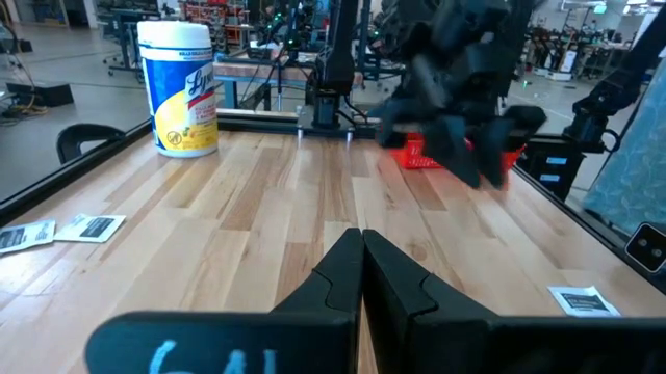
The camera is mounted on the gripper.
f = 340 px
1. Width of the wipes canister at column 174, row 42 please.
Roughly 103 millimeters.
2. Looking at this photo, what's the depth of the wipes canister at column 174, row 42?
It's roughly 501 millimeters from the lens.
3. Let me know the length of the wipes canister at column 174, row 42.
close to 210 millimeters
